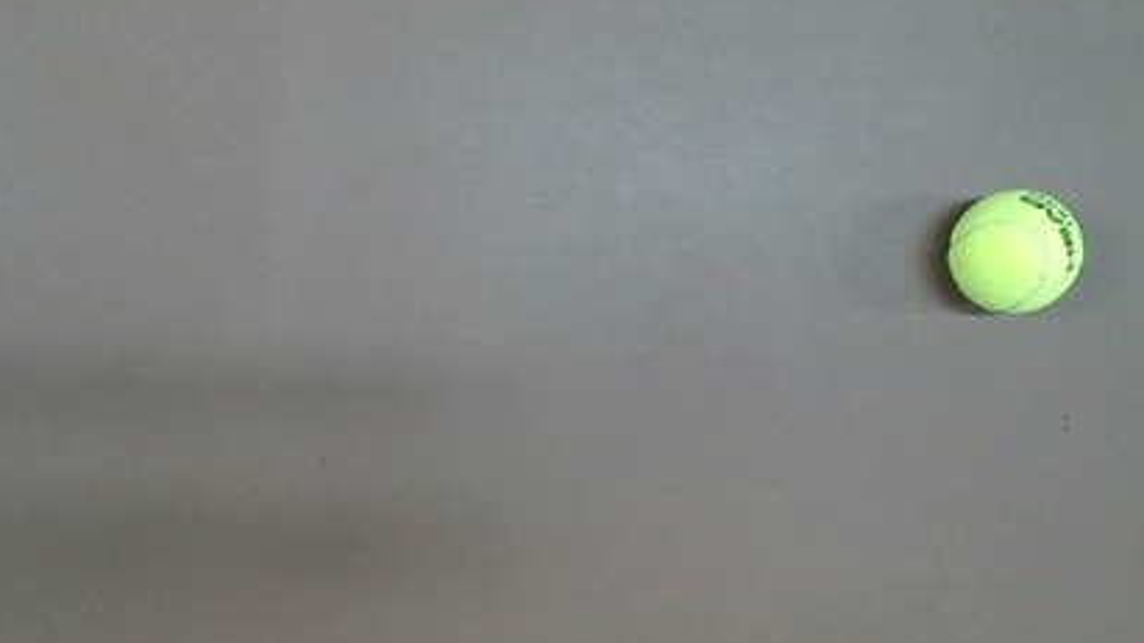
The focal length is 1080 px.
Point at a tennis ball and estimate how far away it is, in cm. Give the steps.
Location: (1017, 251)
Edge pixels: (1017, 190), (1017, 313)
Size in pixels = 313 - 190 = 123 px
Actual size ≈ 6.5 cm
Depth = focal length · actual size / size in pixels = 1080 · 6.5 / 123 = 57.1 cm
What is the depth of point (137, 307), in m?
0.617
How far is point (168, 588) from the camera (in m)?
0.642
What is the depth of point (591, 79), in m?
0.597
